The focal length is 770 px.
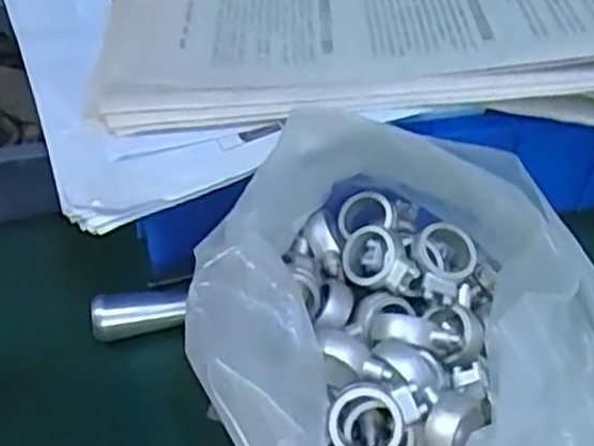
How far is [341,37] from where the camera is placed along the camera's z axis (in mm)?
361

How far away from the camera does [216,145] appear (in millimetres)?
329

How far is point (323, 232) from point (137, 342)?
0.110 meters

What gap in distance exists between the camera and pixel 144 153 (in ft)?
1.084

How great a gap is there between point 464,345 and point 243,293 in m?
0.091

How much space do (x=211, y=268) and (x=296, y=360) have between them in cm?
4.2

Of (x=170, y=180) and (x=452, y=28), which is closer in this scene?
(x=170, y=180)

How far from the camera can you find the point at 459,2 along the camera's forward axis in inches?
14.71

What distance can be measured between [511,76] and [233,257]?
0.152 metres

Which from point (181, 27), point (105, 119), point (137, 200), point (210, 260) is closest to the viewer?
point (210, 260)

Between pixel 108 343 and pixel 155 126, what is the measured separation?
107 mm

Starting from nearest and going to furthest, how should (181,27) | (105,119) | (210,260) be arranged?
1. (210,260)
2. (105,119)
3. (181,27)

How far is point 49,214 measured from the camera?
16.74 inches

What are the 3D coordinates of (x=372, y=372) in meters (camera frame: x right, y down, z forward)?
(0.026, 0.052, 0.277)

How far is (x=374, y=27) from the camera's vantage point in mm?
364

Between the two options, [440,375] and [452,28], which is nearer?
[440,375]

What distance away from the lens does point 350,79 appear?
0.343 meters

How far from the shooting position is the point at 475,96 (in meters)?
0.328

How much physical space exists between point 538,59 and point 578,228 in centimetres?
14.5

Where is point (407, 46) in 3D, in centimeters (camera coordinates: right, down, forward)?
(5.0, -8.1, 35.0)

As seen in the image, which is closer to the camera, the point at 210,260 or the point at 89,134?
the point at 210,260

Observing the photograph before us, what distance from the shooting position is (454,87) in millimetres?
329

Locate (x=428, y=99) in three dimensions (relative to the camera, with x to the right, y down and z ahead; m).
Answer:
(0.056, -0.053, 0.330)
